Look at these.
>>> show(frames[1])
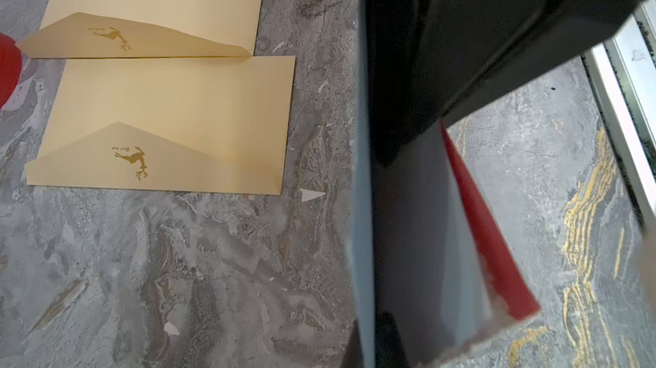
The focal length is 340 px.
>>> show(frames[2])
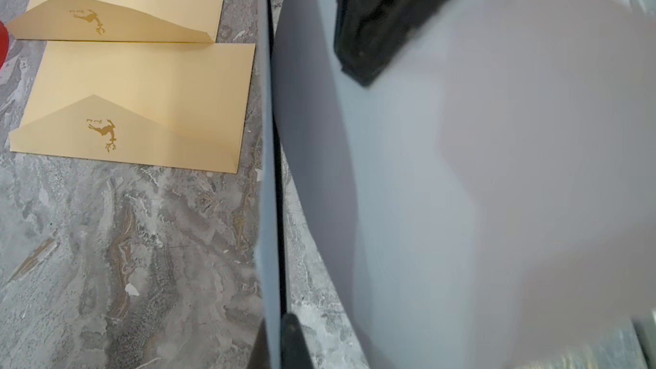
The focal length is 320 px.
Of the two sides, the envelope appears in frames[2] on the left.
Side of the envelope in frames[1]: left.
